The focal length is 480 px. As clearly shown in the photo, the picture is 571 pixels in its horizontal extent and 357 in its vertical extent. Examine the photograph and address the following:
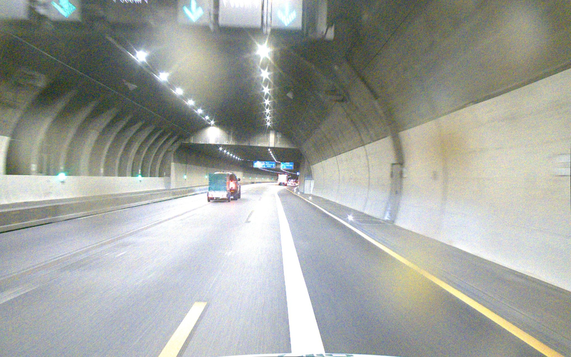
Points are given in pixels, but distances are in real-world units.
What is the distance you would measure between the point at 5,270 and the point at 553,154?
894 cm

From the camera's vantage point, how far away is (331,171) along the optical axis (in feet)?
121

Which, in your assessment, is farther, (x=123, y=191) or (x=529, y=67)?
(x=123, y=191)

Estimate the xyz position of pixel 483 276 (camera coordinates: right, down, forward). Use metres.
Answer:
(3.16, 1.57, 7.86)

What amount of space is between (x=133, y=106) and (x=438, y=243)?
87.2 feet

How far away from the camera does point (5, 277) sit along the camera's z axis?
7308mm

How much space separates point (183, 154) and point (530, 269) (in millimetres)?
57570

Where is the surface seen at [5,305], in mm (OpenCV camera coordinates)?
(-3395, 1475, 5725)

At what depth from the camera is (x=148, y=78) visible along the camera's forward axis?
2944cm

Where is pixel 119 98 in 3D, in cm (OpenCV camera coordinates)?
(-1066, -459, 3011)

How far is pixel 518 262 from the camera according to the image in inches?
325

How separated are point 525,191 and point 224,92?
3216 centimetres

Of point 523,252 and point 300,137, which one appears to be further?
point 300,137

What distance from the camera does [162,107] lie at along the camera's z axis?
37.8 metres

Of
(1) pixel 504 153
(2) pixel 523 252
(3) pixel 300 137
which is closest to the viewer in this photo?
(2) pixel 523 252

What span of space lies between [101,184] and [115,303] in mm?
30880

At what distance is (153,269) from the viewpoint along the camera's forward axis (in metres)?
8.23

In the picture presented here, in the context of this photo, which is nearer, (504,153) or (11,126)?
(504,153)

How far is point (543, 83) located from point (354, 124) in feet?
48.4

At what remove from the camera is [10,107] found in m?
21.0

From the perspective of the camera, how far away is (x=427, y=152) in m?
13.7

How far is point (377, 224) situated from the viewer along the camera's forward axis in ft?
56.0

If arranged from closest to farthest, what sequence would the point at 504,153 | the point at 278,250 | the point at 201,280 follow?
1. the point at 201,280
2. the point at 504,153
3. the point at 278,250
